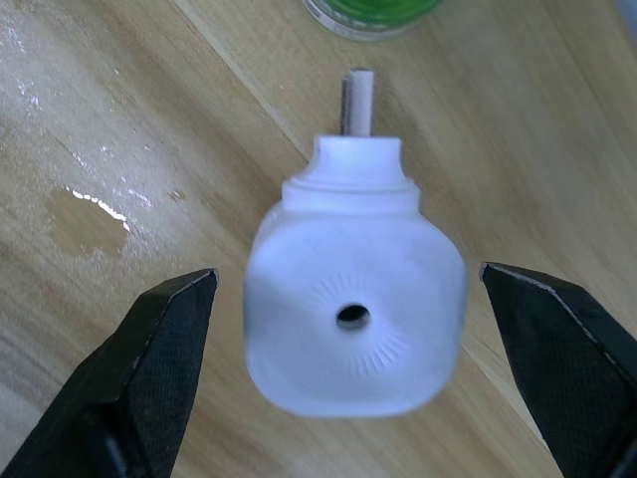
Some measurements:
**The point at column 215, row 126 farther than the point at column 584, row 444 by? Use cm. Round it. Tell me briefly.**
Looks like 5 centimeters.

**So which is further, the point at column 479, row 226 or the point at column 504, row 279? Answer in a sentence.**
That would be the point at column 479, row 226.

**Depth estimate for the point at column 263, row 433, please. Use cm. Round it. Answer in a sentence.**
I'd estimate 15 centimeters.

**camera to the point at column 129, row 122 distance pls
Use cm. Round it. Tell me briefly.**
11 centimeters, roughly.

